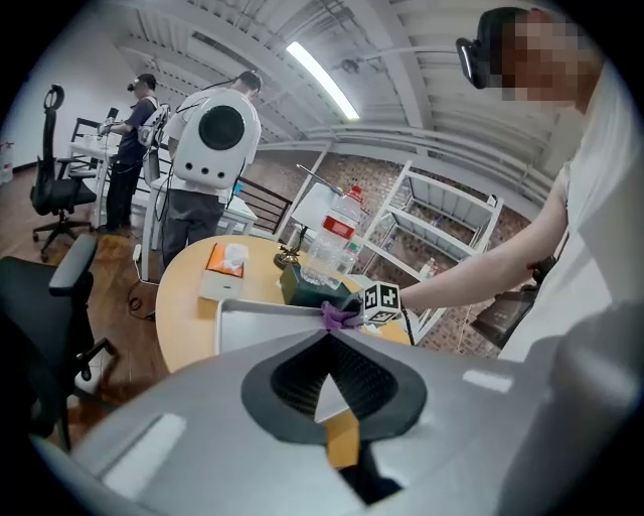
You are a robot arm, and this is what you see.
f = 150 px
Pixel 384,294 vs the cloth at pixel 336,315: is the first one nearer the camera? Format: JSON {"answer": true}
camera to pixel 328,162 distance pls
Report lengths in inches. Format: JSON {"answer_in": 117.3}
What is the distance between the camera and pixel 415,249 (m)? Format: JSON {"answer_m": 1.736}
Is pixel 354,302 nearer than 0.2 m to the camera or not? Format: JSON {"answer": false}
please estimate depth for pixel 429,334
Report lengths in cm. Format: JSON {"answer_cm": 147.4}
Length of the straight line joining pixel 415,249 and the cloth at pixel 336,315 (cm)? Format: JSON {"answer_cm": 172.7}
